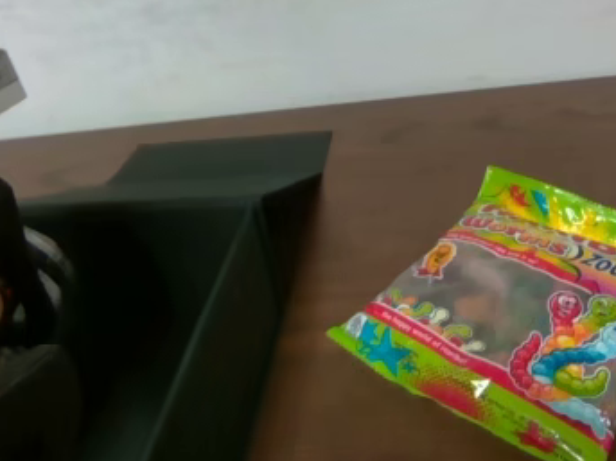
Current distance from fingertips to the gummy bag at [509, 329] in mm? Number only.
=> 213
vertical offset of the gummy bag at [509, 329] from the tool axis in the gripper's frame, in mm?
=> down: 117
